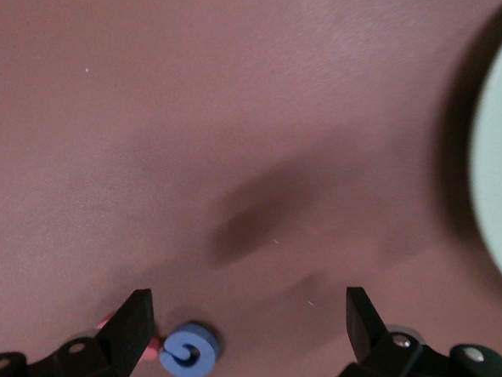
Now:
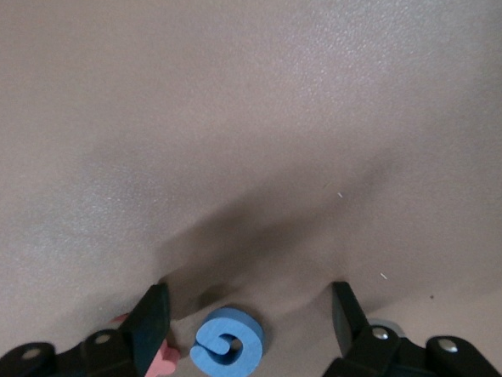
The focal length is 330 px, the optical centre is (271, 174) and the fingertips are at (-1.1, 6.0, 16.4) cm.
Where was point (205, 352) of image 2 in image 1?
[171, 357]
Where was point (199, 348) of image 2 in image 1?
[166, 354]
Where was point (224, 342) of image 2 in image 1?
[186, 350]
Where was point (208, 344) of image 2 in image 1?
[174, 351]
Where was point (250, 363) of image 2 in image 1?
[205, 367]
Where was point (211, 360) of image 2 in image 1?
[176, 363]
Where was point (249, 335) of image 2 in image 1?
[205, 346]
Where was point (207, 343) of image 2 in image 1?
[173, 351]
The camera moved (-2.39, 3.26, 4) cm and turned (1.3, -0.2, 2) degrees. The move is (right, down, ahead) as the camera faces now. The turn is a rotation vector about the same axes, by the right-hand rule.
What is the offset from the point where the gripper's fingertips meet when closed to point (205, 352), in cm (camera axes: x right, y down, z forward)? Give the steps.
Same point in image 1: (171, 357)
Lens distortion: small
With the camera's turn undone = (171, 357) rotated by (-1.3, 0.2, -2) degrees = (178, 370)
Disparity in x = 178 − 205 = -27 px
Pixels from centre = 178 − 271 = -93 px
Depth = (focal length × move right − pixels from centre × move ahead) ÷ disparity = (330 × (-2.39) − (-93) × 4) ÷ (-27) = (-788.7 − (-372)) ÷ (-27) = -416.7 ÷ (-27) = 15.4 cm
Right of the camera = (x − centre x) × depth ÷ focal length = (205 − 271) × 15.4 ÷ 330 = -3.1 cm
Down from the camera = (y − centre y) × depth ÷ focal length = (352 − 174) × 15.4 ÷ 330 = 8.3 cm
From the fingertips = (right, down, depth) − fingertips = (-3.1, 8.3, 15.4) − (-1.1, 6.0, 16.4) = (-2.0, 2.3, -1.0) cm
Between the fingers? no
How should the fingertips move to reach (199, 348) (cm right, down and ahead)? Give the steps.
Same point in image 1: (166, 354)
Lens distortion: small
With the camera's turn undone = (166, 354) rotated by (-1.3, 0.2, -2) degrees = (172, 367)
Disparity in x = 172 − 199 = -27 px
Pixels from centre = 172 − 271 = -99 px
Depth = (focal length × move right − pixels from centre × move ahead) ÷ disparity = (330 × (-2.39) − (-99) × 4) ÷ (-27) = (-788.7 − (-396)) ÷ (-27) = -392.7 ÷ (-27) = 14.5 cm
Right of the camera = (x − centre x) × depth ÷ focal length = (199 − 271) × 14.5 ÷ 330 = -3.2 cm
Down from the camera = (y − centre y) × depth ÷ focal length = (348 − 174) × 14.5 ÷ 330 = 7.6 cm
From the fingertips = (right, down, depth) − fingertips = (-3.2, 7.6, 14.5) − (-1.1, 6.0, 16.4) = (-2.1, 1.6, -1.9) cm
Between the fingers? maybe
